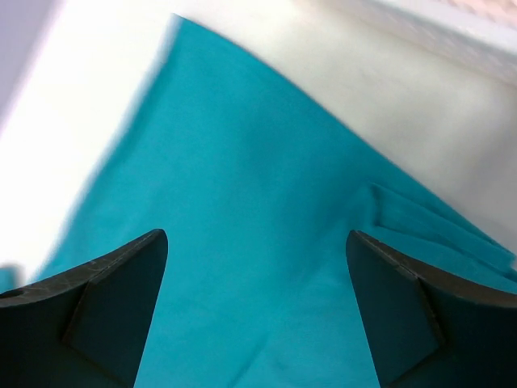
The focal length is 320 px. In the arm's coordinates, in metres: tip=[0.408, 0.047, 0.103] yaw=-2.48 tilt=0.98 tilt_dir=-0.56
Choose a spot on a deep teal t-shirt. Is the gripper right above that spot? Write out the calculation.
Deep teal t-shirt: at (257, 185)
Where the gripper would land: (311, 221)
Error right in the picture ~ -0.045 m
Error up in the picture ~ 0.027 m
Picture right, in the arm's axes = (cos(yaw), sin(yaw)) = (cos(-2.48), sin(-2.48)) = (-0.789, -0.614)
Picture up, in the arm's axes = (-sin(yaw), cos(yaw)) = (0.614, -0.789)
Move = error right * picture right + error up * picture up = -0.045 * (-0.789, -0.614) + 0.027 * (0.614, -0.789) = (0.052, 0.006) m
Goal = tip + move = (0.408, 0.047) + (0.052, 0.006) = (0.460, 0.053) m
Length of the move = sqrt(0.052**2 + 0.006**2) = 0.052 m
Lined up (within 0.02 m)? 0.052 >= 0.02, so no
